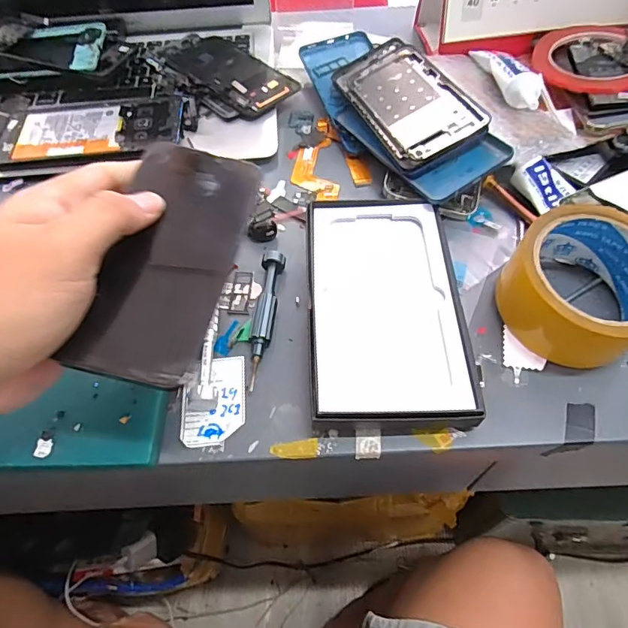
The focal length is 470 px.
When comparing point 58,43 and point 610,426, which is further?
point 58,43

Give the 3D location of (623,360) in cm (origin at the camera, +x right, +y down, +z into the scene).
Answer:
(20.3, 3.1, 30.8)

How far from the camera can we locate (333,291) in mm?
324

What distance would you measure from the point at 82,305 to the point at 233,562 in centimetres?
82.6

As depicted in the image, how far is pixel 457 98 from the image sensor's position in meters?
0.386

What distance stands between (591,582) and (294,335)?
35.04 inches

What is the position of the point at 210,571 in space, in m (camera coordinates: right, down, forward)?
(-0.176, 0.438, 0.798)

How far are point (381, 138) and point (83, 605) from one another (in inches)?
32.88

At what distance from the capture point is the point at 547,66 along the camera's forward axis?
428 mm

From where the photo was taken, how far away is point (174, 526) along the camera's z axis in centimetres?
73.3

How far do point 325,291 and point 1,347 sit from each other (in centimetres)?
19.2

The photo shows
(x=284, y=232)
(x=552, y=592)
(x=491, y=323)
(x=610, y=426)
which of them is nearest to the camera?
(x=610, y=426)

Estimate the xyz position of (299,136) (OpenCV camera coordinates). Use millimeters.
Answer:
(-14, -168, 443)

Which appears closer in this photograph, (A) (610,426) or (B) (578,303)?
(A) (610,426)

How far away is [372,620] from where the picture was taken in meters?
0.463

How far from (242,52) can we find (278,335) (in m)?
0.341

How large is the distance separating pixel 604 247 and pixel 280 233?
235mm

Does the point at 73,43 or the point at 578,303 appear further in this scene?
the point at 73,43

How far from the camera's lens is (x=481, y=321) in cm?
32.7

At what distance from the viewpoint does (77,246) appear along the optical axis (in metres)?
0.204

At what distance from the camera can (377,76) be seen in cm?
43.2

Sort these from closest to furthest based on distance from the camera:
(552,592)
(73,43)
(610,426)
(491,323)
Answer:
(610,426)
(491,323)
(552,592)
(73,43)

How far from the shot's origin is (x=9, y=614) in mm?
610
